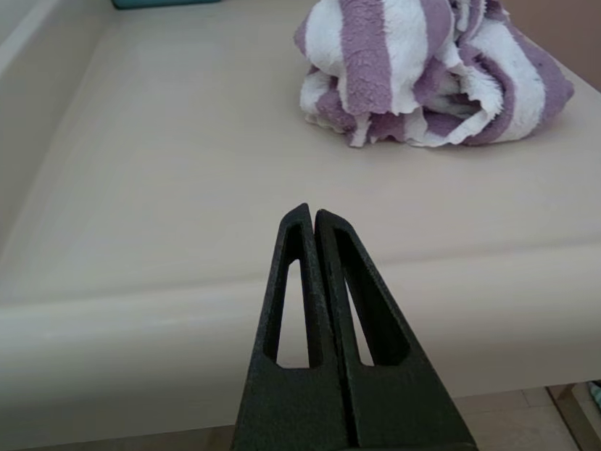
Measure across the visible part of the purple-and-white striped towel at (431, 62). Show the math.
Physical size ≈ 13.7 cm
Endpoints: (311, 62), (555, 62)
Size in pixels = 555 - 311 = 244 px
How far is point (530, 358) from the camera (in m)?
0.204
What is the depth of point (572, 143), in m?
0.260
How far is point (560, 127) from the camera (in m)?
0.272
